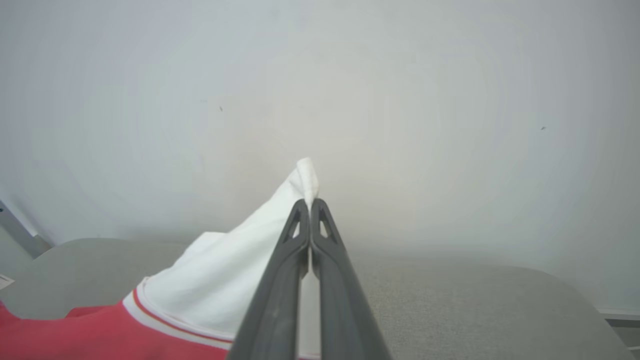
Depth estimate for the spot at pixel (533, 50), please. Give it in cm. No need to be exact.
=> Depth: 33 cm.
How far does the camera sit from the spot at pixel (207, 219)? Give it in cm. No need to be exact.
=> Maybe 61 cm.
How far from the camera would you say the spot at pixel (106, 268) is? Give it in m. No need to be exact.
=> Approximately 0.50 m.
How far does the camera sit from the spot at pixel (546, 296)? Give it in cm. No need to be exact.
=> Roughly 37 cm.
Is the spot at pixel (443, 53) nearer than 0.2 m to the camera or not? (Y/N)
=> N.
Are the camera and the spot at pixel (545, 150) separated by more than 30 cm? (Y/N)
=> Y.
